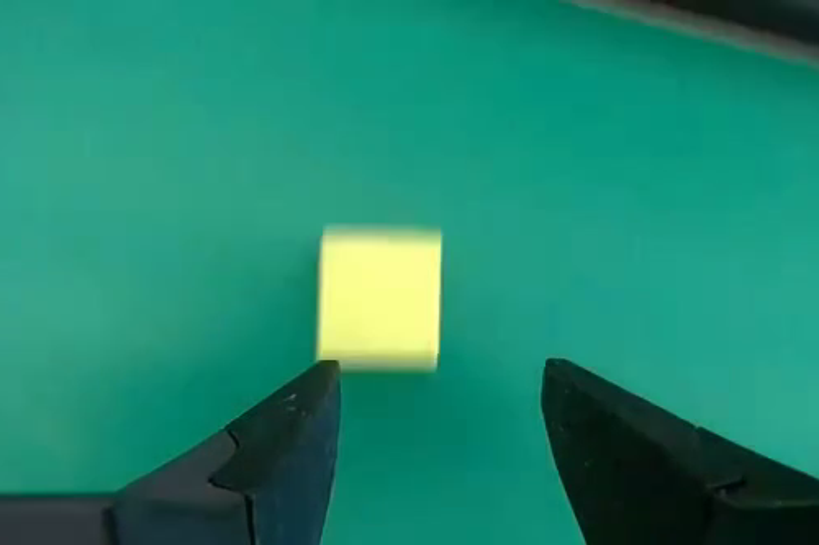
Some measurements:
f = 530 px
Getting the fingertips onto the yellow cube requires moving 0.013m left, 0.013m up and 0.021m forward.
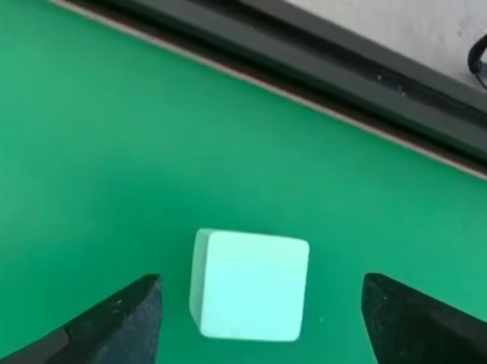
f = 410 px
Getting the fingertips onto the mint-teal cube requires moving 0.003m left, 0.001m up and 0.006m forward.
